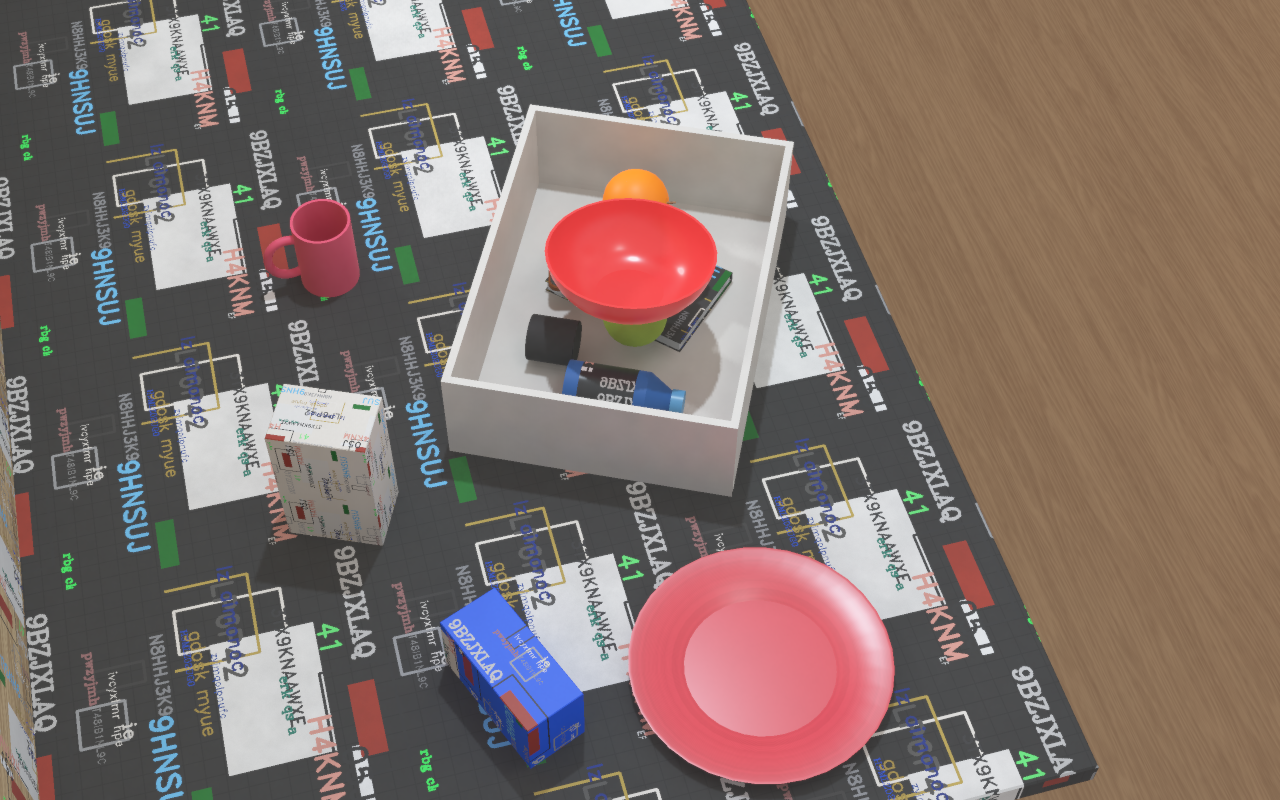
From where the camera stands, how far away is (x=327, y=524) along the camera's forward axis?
5.933 feet

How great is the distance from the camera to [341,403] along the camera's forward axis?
172.6 centimetres

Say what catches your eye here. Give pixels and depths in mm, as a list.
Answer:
- plate [761, 665]: 1744 mm
- box [333, 463]: 1716 mm

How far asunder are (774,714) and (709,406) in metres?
0.368

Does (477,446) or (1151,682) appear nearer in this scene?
(477,446)

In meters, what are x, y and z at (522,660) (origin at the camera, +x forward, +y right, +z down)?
(1.662, -0.108, 0.240)

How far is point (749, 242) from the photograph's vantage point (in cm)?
207.0

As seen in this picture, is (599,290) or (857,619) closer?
(857,619)

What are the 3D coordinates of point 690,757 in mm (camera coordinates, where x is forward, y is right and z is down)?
(1673, 47, 331)

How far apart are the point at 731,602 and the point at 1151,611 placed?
1181 millimetres

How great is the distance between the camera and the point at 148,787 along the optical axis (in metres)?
1.666

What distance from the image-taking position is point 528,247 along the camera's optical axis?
2063mm

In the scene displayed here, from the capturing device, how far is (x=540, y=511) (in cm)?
185.2

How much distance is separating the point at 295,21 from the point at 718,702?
1.085 meters

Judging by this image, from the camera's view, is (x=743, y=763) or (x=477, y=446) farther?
(x=477, y=446)

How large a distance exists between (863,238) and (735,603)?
4.959ft

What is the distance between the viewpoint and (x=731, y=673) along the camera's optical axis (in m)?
1.738

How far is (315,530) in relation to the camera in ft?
5.977
